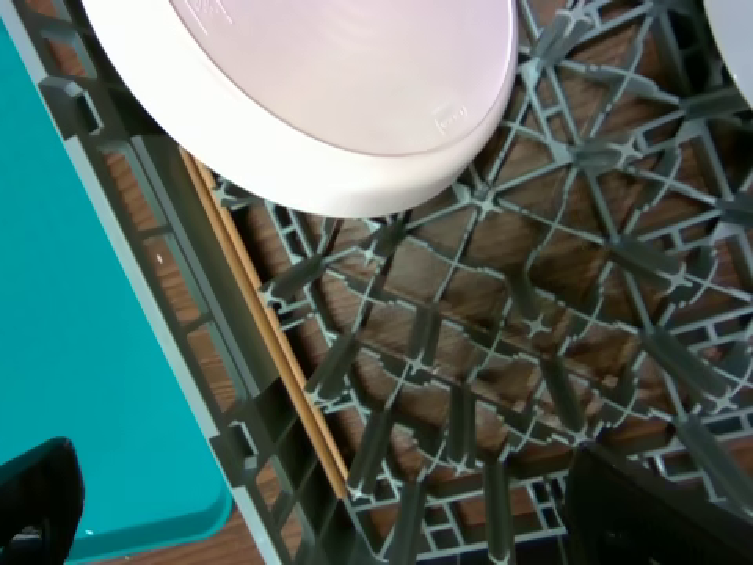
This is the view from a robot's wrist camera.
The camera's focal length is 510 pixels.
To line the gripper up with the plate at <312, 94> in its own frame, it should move 0.004 meters to the left and 0.057 meters up.
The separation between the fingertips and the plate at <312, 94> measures 0.118 meters.
